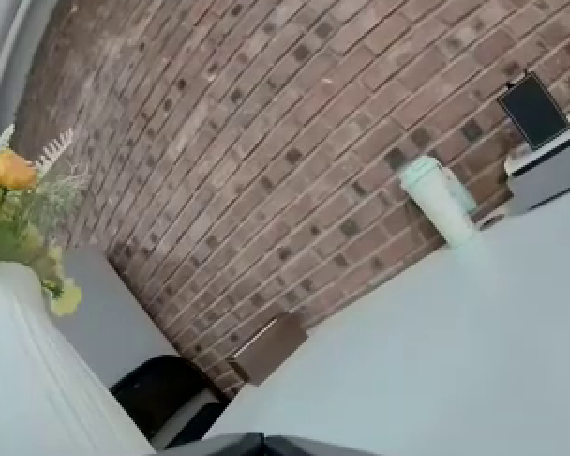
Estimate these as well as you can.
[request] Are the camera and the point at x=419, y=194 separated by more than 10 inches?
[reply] yes
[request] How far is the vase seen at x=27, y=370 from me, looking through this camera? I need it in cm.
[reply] It's about 11.3 centimetres away.
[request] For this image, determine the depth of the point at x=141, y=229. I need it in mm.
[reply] I'd estimate 1014 millimetres.
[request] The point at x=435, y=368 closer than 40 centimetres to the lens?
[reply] yes
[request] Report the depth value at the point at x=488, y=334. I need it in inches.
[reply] Roughly 11.2 inches.
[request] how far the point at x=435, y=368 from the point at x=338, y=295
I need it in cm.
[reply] Just about 49.5 centimetres.
